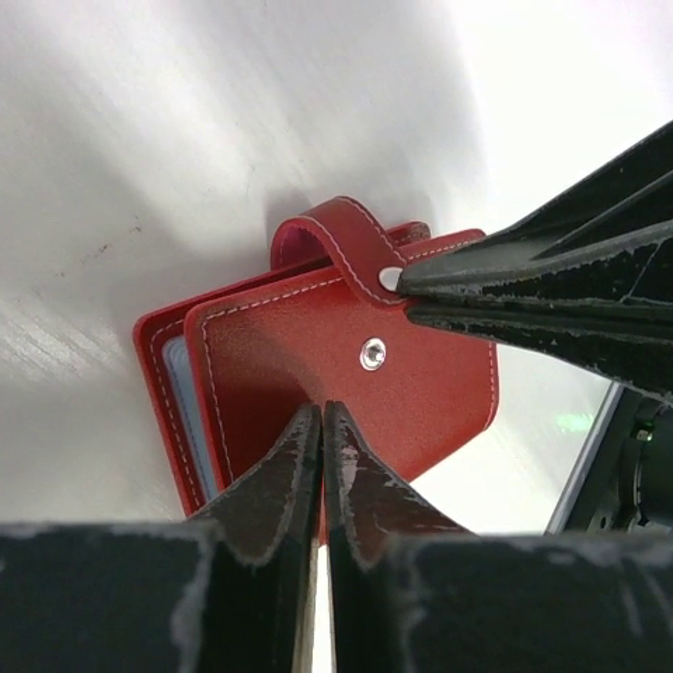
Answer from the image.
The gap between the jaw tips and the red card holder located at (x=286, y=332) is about 0.9 inches.
